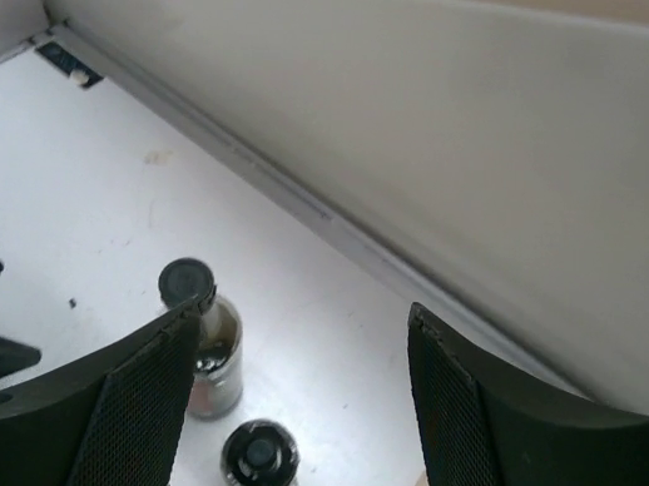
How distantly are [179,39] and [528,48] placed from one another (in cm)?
43.3

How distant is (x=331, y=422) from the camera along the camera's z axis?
1.614 feet

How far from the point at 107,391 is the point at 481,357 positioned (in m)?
0.072

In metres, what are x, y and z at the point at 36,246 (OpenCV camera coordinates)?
(-0.321, 0.004, 0.543)

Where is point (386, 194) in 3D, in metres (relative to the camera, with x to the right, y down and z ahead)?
(0.072, -0.055, 0.571)

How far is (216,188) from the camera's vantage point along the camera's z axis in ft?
2.022

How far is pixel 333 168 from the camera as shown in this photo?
23.59 inches

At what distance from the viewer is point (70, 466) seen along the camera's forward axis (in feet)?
0.237

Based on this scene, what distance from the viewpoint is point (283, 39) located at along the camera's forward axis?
20.24 inches

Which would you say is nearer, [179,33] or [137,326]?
[137,326]

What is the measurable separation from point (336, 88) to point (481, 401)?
0.472m

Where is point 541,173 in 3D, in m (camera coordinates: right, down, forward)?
(0.190, -0.061, 0.429)

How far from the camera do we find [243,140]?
67.9 centimetres

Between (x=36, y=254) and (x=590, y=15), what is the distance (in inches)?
22.38

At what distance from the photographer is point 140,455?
0.099 metres

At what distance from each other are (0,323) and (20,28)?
0.499 m

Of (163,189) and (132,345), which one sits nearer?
(132,345)

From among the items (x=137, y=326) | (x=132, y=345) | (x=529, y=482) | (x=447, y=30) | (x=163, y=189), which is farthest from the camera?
(x=163, y=189)

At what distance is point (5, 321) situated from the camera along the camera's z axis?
1.626 feet

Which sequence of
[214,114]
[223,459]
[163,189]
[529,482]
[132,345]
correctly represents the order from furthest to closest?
[214,114] > [163,189] > [223,459] > [132,345] > [529,482]

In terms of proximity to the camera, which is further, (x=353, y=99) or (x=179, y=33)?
(x=179, y=33)

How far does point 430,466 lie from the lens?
11.5 centimetres

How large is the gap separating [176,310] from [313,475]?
389 mm
